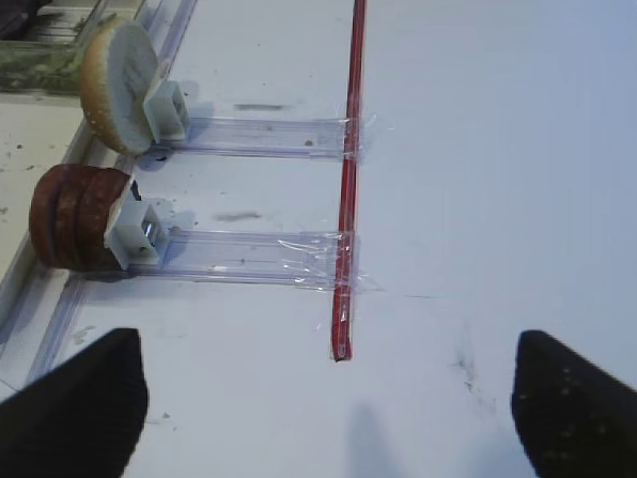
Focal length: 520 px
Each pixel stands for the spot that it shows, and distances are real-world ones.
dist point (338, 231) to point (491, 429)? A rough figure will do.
They're about 150 mm apart.
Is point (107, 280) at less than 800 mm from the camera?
yes
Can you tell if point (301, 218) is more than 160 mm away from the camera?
yes
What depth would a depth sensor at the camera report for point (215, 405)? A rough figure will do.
About 288 mm from the camera.
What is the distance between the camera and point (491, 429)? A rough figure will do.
Looks like 276 mm.
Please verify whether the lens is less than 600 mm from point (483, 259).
yes
